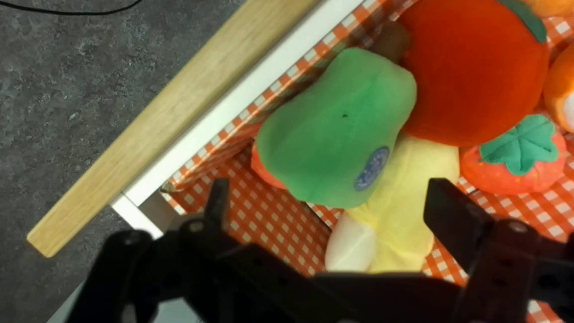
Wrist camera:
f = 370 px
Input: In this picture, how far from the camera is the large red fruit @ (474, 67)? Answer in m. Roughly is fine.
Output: approximately 0.17 m
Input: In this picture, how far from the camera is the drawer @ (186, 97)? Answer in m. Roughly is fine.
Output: approximately 0.15 m
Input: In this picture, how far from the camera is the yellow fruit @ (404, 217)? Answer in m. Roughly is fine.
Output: approximately 0.22 m
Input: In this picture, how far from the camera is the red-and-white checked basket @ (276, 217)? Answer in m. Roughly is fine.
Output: approximately 0.26 m
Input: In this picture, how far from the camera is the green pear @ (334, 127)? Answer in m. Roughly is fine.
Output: approximately 0.17 m
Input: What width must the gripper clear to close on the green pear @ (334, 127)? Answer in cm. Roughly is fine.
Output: approximately 5 cm
